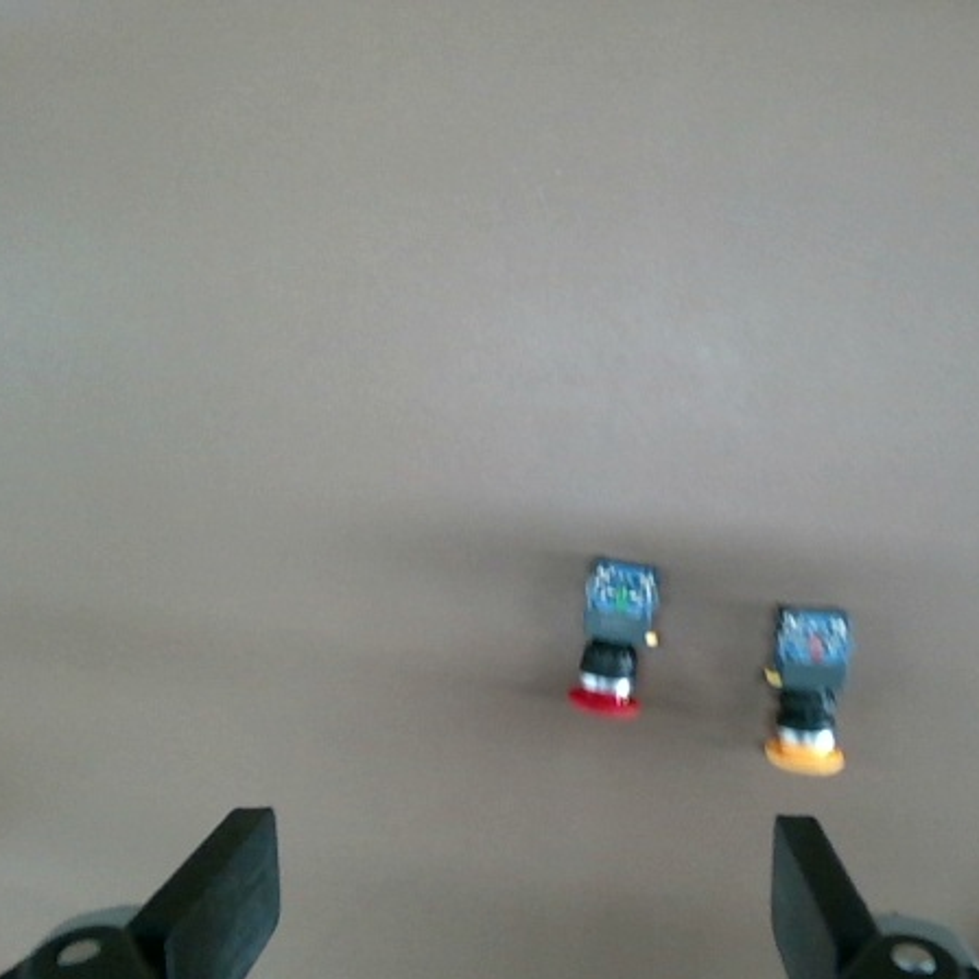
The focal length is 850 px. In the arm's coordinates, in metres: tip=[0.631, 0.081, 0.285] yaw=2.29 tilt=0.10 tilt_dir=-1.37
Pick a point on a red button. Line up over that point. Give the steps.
Red button: at (612, 637)
Going straight down, the gripper lands at: (608, 612)
Gap right in the image ≈ 0.002 m
Gap up in the image ≈ -0.013 m
Image right, in the arm's axes = (cos(yaw), sin(yaw)) = (cos(2.29), sin(2.29)) = (-0.659, 0.752)
Image up, in the arm's axes = (-sin(yaw), cos(yaw)) = (-0.752, -0.659)
Move = gap right × image right + gap up × image up = 0.002 × (-0.659, 0.752) + (-0.013) × (-0.752, -0.659) = (0.008, 0.010) m
Target = tip + move = (0.631, 0.081) + (0.008, 0.010) = (0.639, 0.091) m
Length of the move = √(0.008² + 0.010²) = 0.013 m
Already lined up (within 0.02 m)? 0.013 < 0.02, so yes
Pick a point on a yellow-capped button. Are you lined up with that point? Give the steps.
Yellow-capped button: at (811, 687)
Going straight down, the gripper lands at: (608, 612)
Gap right in the image ≈ 0.100 m
Gap up in the image ≈ -0.039 m
Image right, in the arm's axes = (cos(yaw), sin(yaw)) = (cos(2.29), sin(2.29)) = (-0.659, 0.752)
Image up, in the arm's axes = (-sin(yaw), cos(yaw)) = (-0.752, -0.659)
Move = gap right × image right + gap up × image up = 0.100 × (-0.659, 0.752) + (-0.039) × (-0.752, -0.659) = (-0.037, 0.101) m
Target = tip + move = (0.631, 0.081) + (-0.037, 0.101) = (0.594, 0.182) m
Length of the move = √((-0.037)² + 0.101²) = 0.108 m
Lined up (within 0.02 m)? 0.108 ≥ 0.02, so no
